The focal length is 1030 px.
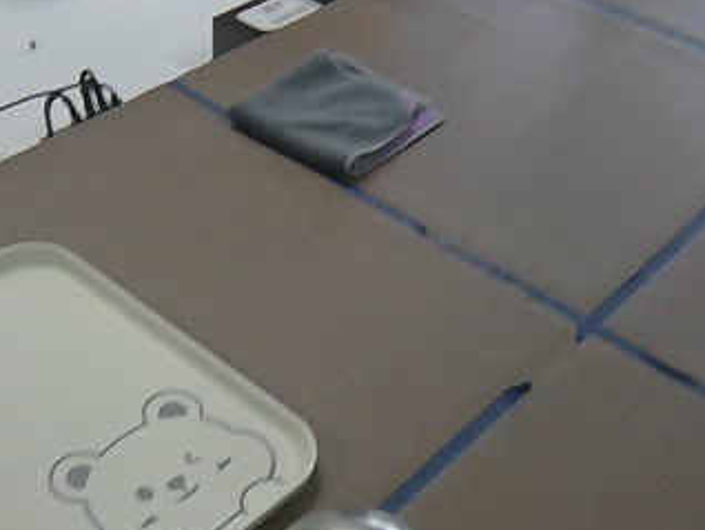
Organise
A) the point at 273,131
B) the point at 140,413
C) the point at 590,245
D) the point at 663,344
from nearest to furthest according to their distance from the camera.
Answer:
the point at 140,413 < the point at 663,344 < the point at 590,245 < the point at 273,131

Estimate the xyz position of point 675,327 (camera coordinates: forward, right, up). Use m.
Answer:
(0.680, 0.208, -0.041)

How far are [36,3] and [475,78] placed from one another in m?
0.532

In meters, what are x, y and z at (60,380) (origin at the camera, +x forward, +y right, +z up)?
(0.591, -0.170, -0.067)

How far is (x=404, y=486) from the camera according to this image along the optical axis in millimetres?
560

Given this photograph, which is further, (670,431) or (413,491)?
(670,431)

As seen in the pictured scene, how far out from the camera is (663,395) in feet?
2.076

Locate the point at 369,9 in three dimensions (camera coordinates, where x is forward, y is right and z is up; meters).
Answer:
(0.972, 0.014, 0.232)

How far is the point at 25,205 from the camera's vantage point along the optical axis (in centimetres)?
71.3

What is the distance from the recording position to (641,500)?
571 mm

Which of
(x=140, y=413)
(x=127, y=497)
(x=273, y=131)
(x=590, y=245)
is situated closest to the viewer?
(x=127, y=497)

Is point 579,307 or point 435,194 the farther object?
point 435,194

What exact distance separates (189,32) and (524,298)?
59.1 cm

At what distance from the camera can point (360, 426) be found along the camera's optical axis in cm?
59.0

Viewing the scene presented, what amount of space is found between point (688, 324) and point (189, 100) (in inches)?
16.27

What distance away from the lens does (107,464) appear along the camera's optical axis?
54.9cm

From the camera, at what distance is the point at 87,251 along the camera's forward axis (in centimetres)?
68.2

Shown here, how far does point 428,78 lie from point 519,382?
346 millimetres

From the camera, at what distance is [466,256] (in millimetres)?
716

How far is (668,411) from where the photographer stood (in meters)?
0.623

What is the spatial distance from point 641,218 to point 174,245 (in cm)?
33.7

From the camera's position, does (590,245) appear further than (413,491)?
Yes

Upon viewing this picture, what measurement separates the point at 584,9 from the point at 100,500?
692 mm
